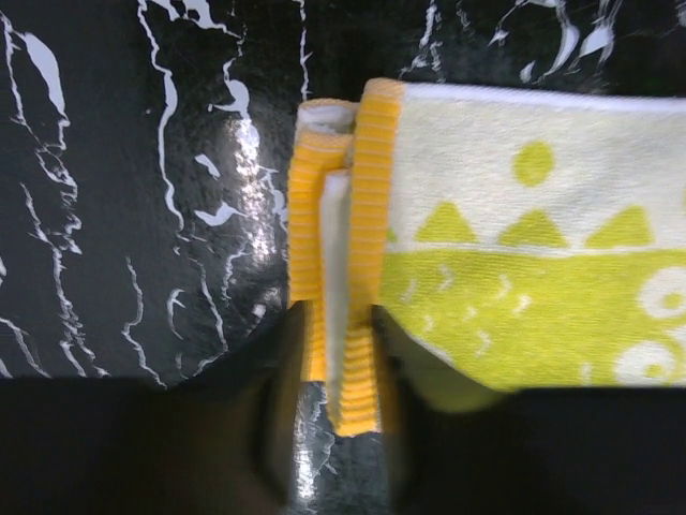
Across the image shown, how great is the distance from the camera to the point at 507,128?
143 mm

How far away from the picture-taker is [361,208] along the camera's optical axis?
0.449ft

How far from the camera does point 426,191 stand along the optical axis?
0.489 feet

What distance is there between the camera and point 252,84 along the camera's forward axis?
15.0 centimetres

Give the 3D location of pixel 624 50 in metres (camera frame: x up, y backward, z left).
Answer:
(0.073, -0.143, -0.097)

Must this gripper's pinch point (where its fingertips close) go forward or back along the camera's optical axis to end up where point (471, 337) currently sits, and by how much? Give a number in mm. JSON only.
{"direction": "forward", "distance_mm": 21}

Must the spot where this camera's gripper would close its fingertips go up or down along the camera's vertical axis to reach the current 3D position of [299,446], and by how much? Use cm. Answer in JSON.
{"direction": "down", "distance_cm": 8.3}

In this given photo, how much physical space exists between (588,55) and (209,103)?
136 mm

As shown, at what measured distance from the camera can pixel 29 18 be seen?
0.14m

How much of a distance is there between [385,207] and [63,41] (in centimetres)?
12.8

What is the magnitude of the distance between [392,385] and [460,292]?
88 mm

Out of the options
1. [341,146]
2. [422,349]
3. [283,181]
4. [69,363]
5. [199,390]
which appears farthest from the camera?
[69,363]

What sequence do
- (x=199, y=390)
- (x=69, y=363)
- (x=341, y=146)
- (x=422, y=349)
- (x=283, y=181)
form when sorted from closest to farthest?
(x=199, y=390)
(x=422, y=349)
(x=341, y=146)
(x=283, y=181)
(x=69, y=363)

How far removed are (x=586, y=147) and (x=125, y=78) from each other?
167mm

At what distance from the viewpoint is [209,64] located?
148 millimetres

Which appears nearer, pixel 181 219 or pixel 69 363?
pixel 181 219

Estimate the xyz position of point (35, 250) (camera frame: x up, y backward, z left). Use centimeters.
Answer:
(0.5, -18.2, 13.6)

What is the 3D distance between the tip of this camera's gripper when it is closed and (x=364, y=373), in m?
0.02

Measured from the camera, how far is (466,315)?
166 mm

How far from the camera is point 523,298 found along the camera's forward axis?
16.5 cm

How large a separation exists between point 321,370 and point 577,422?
0.445ft

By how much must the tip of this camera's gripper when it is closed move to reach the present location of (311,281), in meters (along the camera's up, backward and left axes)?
(0.012, -0.002, 0.010)

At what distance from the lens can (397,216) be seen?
15.1cm

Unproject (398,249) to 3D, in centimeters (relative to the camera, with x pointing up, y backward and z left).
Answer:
(0.4, -15.5, -2.0)

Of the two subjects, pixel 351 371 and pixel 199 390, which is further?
pixel 351 371

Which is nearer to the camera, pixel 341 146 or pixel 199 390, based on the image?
pixel 199 390

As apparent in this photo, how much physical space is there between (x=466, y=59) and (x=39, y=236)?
18.8 centimetres
